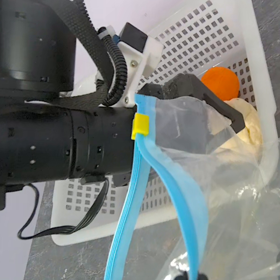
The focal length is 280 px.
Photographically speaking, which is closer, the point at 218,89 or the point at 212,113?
the point at 212,113

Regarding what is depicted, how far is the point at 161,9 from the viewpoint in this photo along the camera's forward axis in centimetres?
54.5

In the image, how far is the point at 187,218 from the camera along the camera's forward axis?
9.3 cm

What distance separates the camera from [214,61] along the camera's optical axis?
1.394 ft

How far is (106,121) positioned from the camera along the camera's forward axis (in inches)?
8.99

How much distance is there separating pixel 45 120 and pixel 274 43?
31.7 cm

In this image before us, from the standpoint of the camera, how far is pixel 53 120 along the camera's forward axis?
21.3 cm

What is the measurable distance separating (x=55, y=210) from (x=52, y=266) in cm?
21.5

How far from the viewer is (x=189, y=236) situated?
9.1 cm

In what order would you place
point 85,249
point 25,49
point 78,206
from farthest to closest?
point 85,249
point 78,206
point 25,49

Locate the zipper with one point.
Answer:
(193, 203)

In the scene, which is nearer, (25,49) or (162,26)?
(25,49)

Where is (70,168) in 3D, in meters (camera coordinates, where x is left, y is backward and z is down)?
(0.048, -0.219, 0.019)

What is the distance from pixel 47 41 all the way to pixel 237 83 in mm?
252

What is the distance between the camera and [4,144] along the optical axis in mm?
196

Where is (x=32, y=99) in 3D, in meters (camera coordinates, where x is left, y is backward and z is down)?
(0.069, -0.204, -0.026)

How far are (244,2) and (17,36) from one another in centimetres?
22.8

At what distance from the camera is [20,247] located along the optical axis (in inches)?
28.95
